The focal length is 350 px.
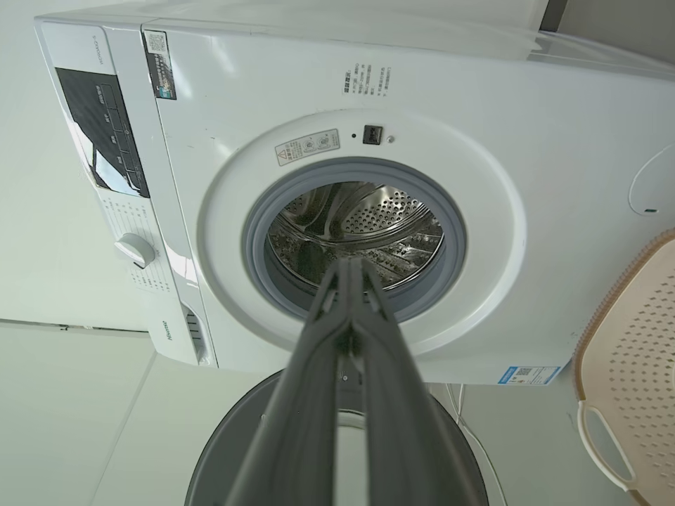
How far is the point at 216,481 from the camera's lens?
1.766ft

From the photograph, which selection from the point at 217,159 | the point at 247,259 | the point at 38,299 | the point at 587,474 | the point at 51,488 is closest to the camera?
the point at 217,159

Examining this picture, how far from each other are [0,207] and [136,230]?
96.6 cm

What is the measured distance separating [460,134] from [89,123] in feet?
1.43

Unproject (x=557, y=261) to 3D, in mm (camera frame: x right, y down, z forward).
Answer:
(326, 13, 506)

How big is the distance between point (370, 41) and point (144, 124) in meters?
0.27

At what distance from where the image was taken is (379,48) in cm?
33.7

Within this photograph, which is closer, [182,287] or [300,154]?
[300,154]

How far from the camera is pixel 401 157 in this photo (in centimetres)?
43.1

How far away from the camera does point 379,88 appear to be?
0.36 meters

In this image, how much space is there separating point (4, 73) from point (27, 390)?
41.42 inches

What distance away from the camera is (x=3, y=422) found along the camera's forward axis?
113.0 centimetres

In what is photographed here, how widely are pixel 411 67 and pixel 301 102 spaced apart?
119mm

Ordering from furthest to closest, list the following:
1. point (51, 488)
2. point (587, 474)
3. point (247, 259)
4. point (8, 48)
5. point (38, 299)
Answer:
point (38, 299), point (51, 488), point (8, 48), point (587, 474), point (247, 259)

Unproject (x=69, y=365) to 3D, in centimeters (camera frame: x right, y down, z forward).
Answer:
(-101.3, 42.3, 131.0)

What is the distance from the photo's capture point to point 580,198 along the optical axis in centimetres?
43.8

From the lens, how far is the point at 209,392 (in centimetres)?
125.2

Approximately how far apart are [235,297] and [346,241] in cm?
41.8

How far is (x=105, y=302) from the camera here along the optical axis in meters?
1.34

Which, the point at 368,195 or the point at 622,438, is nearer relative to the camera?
the point at 622,438

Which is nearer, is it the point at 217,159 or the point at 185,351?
the point at 217,159

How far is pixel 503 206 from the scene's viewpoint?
1.528 ft

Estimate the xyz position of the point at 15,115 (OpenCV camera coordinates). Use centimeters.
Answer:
(-84.2, -36.0, 89.0)
